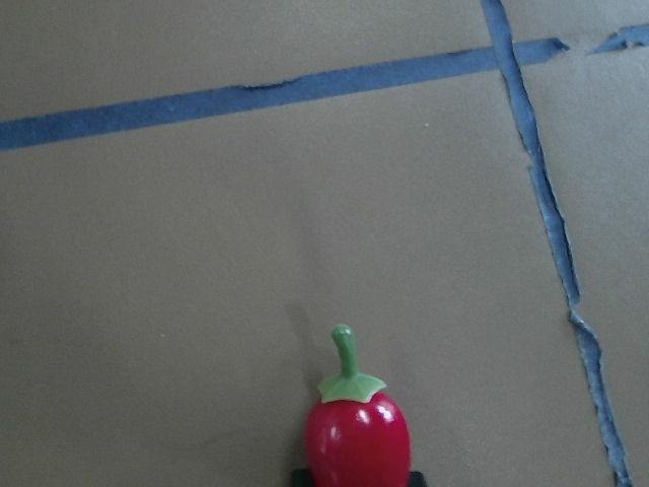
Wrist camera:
Of the two, the point at (621,122) and the red chili pepper at (357,435), the one nearest the camera is the red chili pepper at (357,435).
In camera coordinates, the point at (146,328) has a depth of 157mm.
Seen from the camera, the point at (288,43) lies at a depth of 178mm.
The Euclidean distance from the red chili pepper at (357,435) to the point at (143,377) measures 72mm.
Along the camera's viewing axis, the point at (23,373) is 148mm out.
